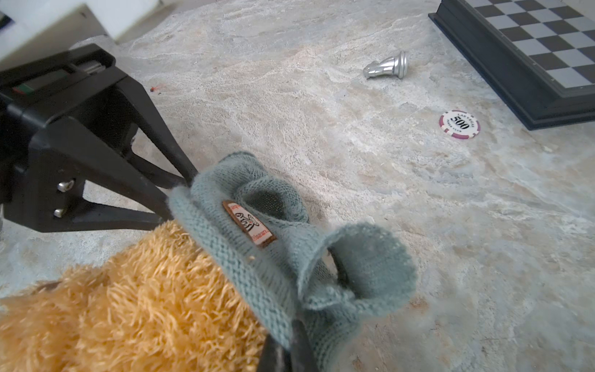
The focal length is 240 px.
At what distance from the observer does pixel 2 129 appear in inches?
3.80

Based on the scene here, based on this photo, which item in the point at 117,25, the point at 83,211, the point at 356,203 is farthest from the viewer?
the point at 356,203

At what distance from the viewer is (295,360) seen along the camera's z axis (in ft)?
0.228

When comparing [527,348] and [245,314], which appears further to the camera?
[527,348]

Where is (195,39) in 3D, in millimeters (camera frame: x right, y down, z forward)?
(-173, -227, 406)

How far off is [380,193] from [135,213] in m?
0.206

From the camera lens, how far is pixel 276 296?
0.085 metres

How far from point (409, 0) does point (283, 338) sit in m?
0.553

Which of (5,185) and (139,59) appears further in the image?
(139,59)

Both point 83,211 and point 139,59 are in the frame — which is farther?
point 139,59

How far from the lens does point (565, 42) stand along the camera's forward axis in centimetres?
30.5

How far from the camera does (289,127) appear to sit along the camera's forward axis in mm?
294

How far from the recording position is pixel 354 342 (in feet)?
0.583

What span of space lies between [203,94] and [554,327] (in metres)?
0.405

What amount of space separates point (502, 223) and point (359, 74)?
23.0cm

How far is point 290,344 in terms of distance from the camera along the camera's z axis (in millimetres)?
74

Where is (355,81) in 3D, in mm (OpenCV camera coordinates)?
(75, -129, 339)

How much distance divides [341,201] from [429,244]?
0.082 m

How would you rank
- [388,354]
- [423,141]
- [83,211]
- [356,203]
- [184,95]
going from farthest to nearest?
1. [184,95]
2. [423,141]
3. [356,203]
4. [388,354]
5. [83,211]

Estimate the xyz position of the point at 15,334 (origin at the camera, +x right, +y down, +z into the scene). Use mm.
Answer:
(-110, 54, 85)

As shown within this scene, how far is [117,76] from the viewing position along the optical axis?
144 mm

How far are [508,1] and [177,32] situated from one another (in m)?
0.495

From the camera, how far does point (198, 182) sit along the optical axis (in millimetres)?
136
